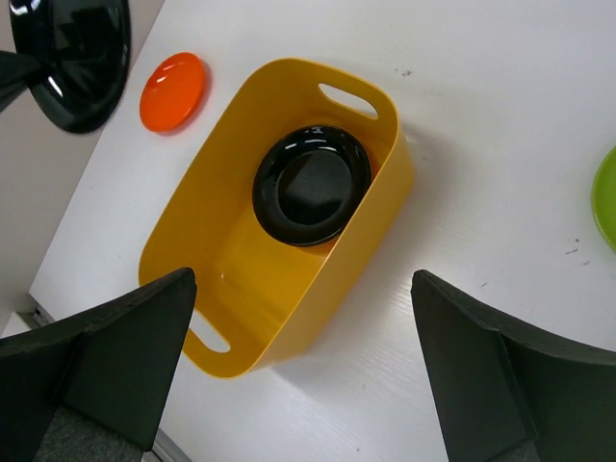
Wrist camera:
Estimate from the photo: is the green plate @ (602, 199) within 69 centimeters of the gripper's fingertips in a straight line? (yes/no)
yes

Would a rightward motion of the gripper carry it toward the smooth yellow-orange plastic bin @ (268, 295)? (yes/no)
no

To get to the smooth yellow-orange plastic bin @ (268, 295), what vertical direction in the photo does the green plate @ (602, 199) need to move in?
down

